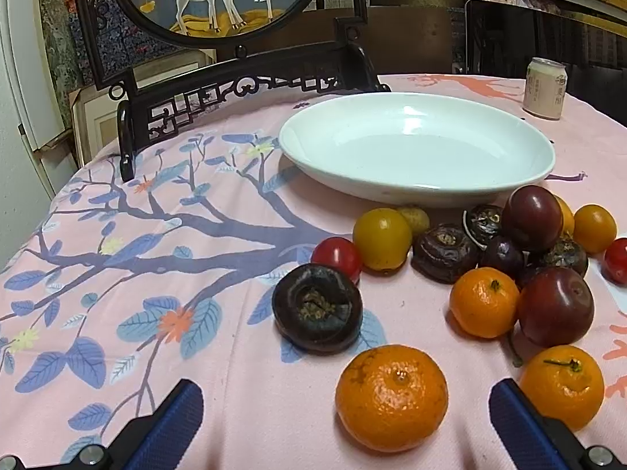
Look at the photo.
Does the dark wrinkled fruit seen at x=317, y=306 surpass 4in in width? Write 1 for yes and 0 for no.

0

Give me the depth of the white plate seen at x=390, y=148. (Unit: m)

The estimated depth of the white plate seen at x=390, y=148 from the camera is 0.332m.

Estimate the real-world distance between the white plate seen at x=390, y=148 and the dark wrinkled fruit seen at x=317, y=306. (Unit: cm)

The Euclidean distance from the white plate seen at x=390, y=148 to the dark wrinkled fruit seen at x=317, y=306 measures 22.4cm.

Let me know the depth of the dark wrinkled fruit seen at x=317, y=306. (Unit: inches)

Seen from the camera, the dark wrinkled fruit seen at x=317, y=306 lies at a depth of 6.7in.

